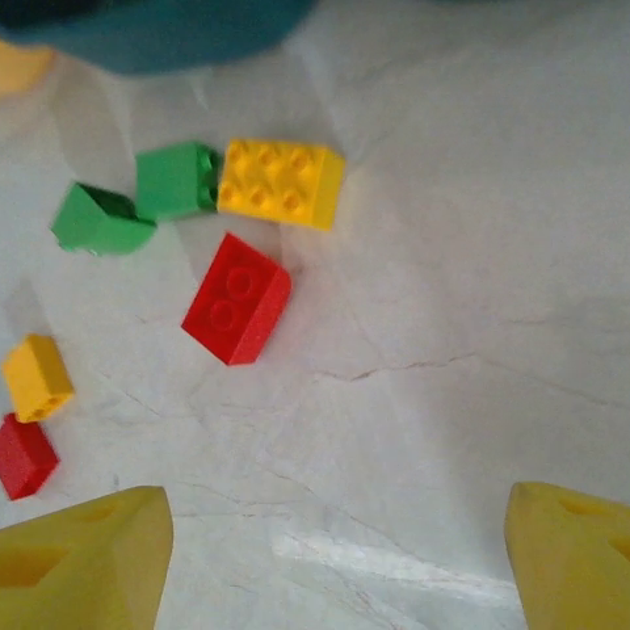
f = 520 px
In normalised coordinates running from -1 at the left edge to +1 at the right edge, is the green square brick at (179, 173)'s horizontal coordinate negative or positive?
negative
Suppose a calibration error shifted a marker from the yellow brick at (286, 183) to the green square brick at (179, 173). In which direction is the shift, right or left?
left
